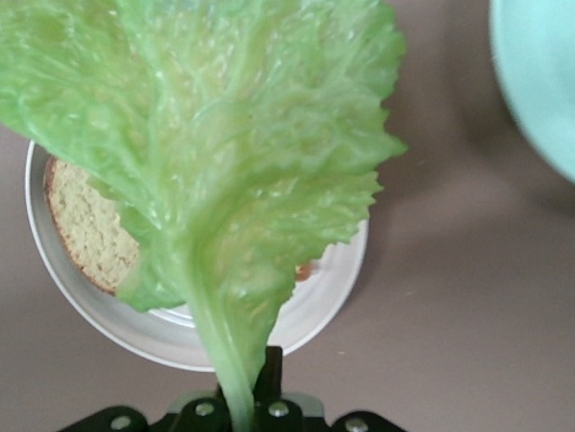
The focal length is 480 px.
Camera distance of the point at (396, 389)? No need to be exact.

Estimated at 0.31m.

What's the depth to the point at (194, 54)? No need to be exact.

The camera is 0.13m from the point at (194, 54).

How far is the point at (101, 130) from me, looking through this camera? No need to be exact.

The point at (101, 130) sits about 0.14m away.

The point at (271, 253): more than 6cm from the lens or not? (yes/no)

Yes

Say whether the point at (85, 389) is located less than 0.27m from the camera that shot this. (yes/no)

No

